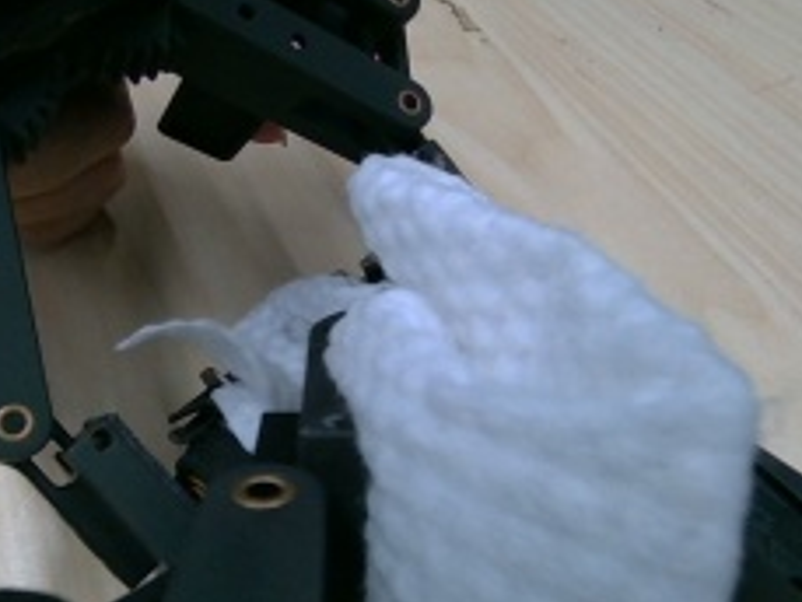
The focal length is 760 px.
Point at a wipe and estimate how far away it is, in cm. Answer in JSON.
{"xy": [544, 456], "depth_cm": 6.5}
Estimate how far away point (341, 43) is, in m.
0.135
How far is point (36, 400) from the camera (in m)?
0.103
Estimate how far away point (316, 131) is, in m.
0.140
